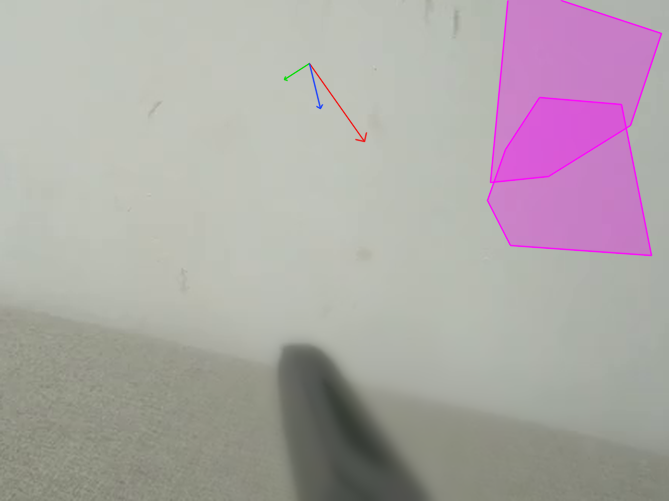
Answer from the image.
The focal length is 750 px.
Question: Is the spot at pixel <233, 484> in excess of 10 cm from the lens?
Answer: yes

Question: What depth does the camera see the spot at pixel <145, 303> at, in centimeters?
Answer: 56.5 cm

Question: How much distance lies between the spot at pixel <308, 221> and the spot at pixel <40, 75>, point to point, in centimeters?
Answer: 21.5 cm

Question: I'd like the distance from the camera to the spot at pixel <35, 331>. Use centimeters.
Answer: 44.2 cm

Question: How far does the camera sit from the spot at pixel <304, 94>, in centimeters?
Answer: 48.9 cm

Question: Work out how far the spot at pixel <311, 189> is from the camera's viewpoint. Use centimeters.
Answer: 51.2 cm

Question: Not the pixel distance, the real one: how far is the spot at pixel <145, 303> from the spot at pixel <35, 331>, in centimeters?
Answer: 13.0 cm

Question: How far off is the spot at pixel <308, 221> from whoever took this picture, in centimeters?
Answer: 52.0 cm

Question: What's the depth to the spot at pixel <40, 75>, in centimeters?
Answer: 50.8 cm

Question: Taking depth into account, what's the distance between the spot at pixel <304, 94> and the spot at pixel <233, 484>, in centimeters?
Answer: 26.0 cm

